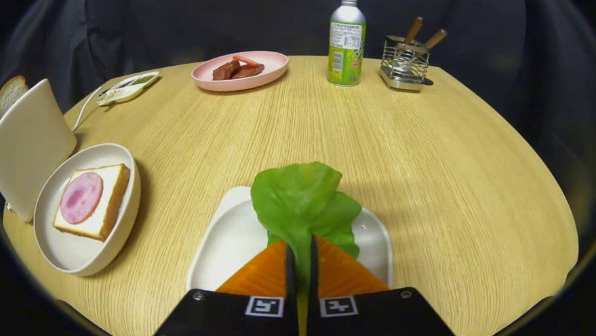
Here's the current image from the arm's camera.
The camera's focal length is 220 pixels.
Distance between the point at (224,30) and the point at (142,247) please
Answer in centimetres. 71.7 centimetres
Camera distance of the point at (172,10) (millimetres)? 482 millimetres
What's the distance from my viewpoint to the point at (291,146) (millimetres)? 260 millimetres
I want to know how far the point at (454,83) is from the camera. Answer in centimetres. 42.3 centimetres
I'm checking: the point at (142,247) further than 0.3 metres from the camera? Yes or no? No
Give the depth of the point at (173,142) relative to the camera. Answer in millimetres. 276 millimetres
